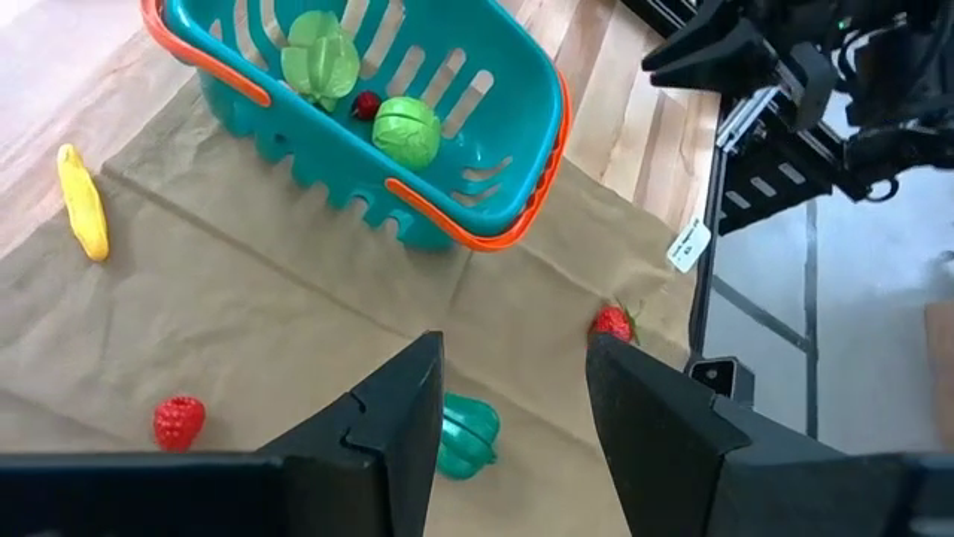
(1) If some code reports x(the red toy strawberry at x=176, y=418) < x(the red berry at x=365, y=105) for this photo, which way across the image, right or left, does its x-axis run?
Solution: right
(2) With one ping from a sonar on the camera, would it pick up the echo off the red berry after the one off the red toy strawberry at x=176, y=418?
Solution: yes
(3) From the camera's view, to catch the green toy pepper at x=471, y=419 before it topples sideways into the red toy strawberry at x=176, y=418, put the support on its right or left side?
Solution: left
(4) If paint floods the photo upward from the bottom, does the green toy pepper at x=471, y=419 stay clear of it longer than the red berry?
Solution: no
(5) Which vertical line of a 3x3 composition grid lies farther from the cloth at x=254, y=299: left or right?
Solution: right
